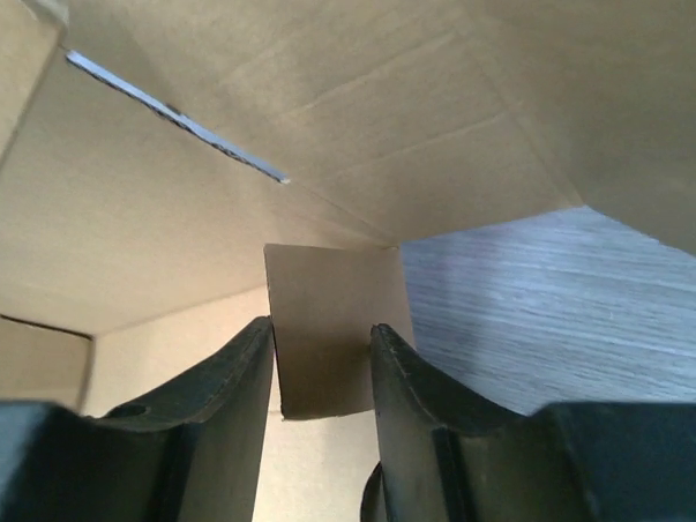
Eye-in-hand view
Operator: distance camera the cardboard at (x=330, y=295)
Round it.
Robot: roughly 0.16 m
